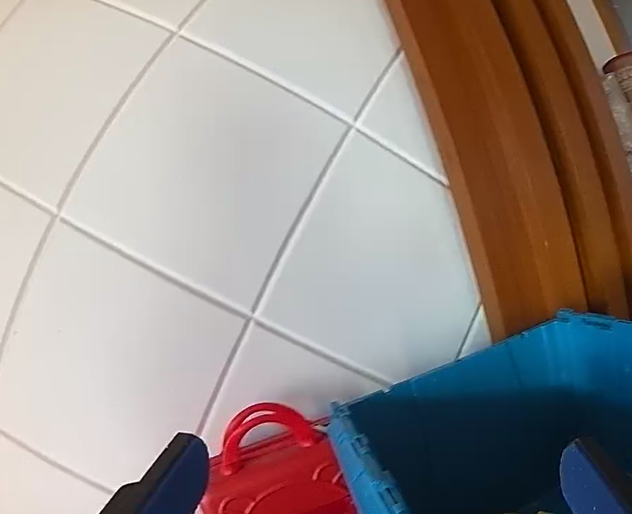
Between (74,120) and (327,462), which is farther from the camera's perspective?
(74,120)

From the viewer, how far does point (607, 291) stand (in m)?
0.778

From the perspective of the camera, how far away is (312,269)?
0.801 meters

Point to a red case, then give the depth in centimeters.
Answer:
[276,499], 58.0 centimeters

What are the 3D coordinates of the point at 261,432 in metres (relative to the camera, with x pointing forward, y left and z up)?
(0.699, 0.100, -0.296)

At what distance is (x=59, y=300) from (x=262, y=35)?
0.637 meters

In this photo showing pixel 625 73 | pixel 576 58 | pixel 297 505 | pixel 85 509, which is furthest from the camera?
pixel 625 73

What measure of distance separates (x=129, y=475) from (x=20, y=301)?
38.0cm

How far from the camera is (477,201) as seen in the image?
76.3cm

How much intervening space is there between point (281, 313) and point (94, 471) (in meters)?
0.479

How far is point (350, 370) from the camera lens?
2.627ft

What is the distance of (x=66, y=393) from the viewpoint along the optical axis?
2.217ft

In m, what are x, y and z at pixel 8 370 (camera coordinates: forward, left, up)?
(0.651, 0.594, -0.185)

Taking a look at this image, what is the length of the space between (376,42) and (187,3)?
416mm

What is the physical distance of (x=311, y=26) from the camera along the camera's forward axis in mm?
836

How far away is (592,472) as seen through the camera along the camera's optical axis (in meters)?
0.076

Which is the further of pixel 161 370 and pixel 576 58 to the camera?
pixel 576 58

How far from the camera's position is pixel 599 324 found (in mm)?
506
